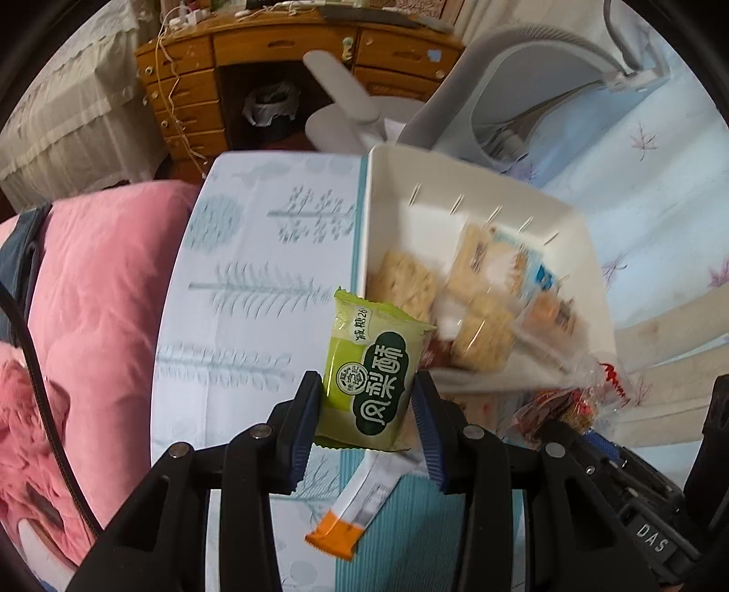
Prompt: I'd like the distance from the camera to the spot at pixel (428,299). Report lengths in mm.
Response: 259 mm

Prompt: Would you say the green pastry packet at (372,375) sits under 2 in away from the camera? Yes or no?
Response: no

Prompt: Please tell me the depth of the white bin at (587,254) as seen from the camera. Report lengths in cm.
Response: 28.4 cm

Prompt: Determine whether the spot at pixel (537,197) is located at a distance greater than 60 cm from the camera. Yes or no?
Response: no

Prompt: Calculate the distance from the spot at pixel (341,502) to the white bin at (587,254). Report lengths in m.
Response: 0.416 m

